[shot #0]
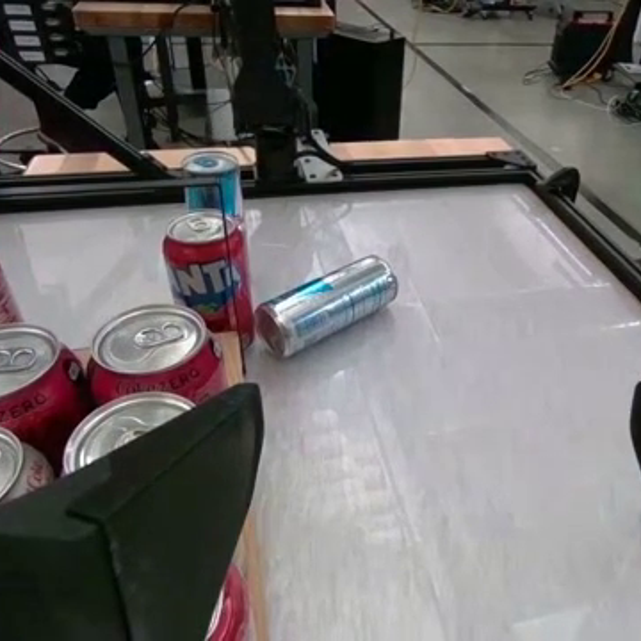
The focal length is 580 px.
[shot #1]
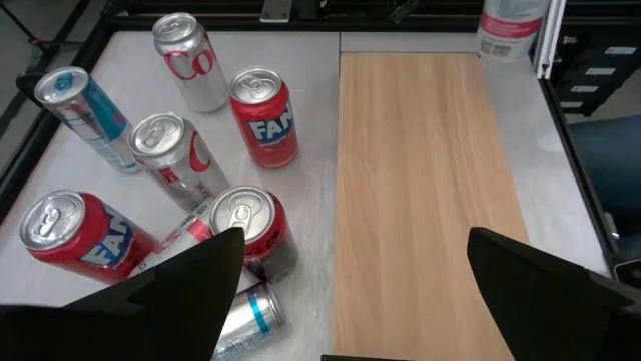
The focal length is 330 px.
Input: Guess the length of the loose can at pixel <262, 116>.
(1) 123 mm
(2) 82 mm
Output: (1) 123 mm
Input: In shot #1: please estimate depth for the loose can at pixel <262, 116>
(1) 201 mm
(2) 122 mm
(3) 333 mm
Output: (3) 333 mm
